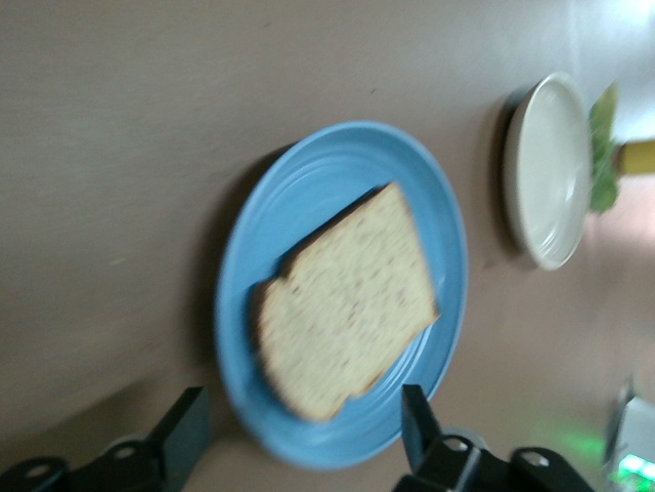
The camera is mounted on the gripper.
> From the gripper's fingertips, what is the position of the slice, in cm? Axes: x forward, y right, z up.
(7.1, 2.3, 3.3)
